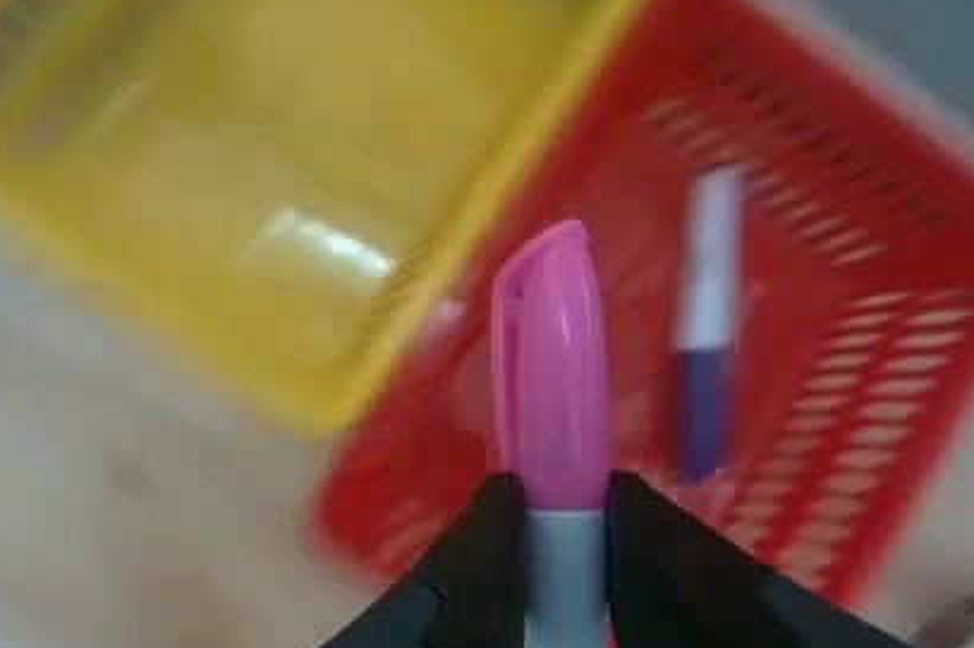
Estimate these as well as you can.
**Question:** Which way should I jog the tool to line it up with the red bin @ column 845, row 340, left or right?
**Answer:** Right for the red bin @ column 845, row 340.

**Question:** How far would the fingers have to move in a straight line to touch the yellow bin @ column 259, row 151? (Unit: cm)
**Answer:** The fingertips are 14.4 cm from the yellow bin @ column 259, row 151.

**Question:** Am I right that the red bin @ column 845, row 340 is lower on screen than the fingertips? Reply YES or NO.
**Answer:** NO.

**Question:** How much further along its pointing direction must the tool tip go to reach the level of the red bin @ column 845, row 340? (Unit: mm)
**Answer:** Roughly 117 mm.

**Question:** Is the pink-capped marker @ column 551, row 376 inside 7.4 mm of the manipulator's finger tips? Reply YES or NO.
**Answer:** NO

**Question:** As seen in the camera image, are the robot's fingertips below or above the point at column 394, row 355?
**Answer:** In the camera image, the robot's fingertips are below the point at column 394, row 355.

